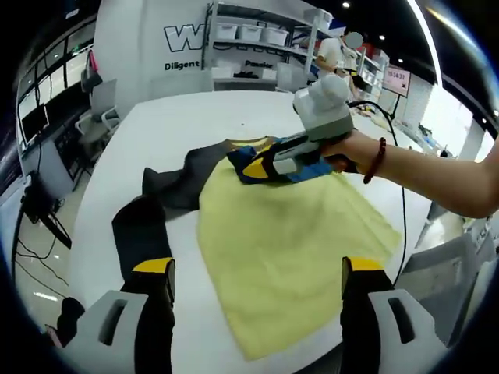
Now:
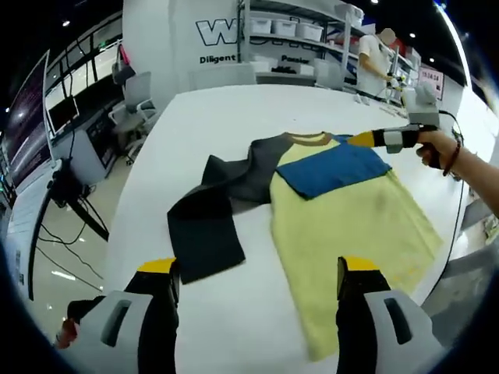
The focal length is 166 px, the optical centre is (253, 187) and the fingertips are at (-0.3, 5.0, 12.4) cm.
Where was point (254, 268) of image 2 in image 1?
[183, 271]
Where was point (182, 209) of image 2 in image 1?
[123, 218]
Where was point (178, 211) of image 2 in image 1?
[120, 220]
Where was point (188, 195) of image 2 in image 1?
[126, 205]
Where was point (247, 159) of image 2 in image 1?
[183, 168]
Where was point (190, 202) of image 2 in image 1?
[129, 211]
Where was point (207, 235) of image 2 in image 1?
[144, 241]
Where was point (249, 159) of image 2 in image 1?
[184, 168]
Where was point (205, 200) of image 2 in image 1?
[141, 209]
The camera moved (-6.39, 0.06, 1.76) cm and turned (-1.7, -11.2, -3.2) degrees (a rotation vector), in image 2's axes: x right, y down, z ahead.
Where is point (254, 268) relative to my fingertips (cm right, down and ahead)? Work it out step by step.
Same point in image 1: (183, 271)
Lens distortion: too large to triangulate
Depth ≈ 18.5 cm
Right of the camera ≈ 0.1 cm
Down from the camera ≈ 9.9 cm
Offset = (right, down, depth) - fingertips = (0.1, 9.9, 18.5) - (-0.3, 5.0, 12.4) = (0.4, 4.9, 6.1) cm
Would closing now pinch that exact spot? no
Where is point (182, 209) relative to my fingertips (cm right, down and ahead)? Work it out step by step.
Same point in image 1: (123, 218)
Lens distortion: too large to triangulate
Depth ≈ 21.6 cm
Right of the camera ≈ -9.9 cm
Down from the camera ≈ 3.2 cm
Offset = (right, down, depth) - fingertips = (-9.9, 3.2, 21.6) - (-0.3, 5.0, 12.4) = (-9.6, -1.8, 9.2) cm
Would closing now pinch that exact spot? no
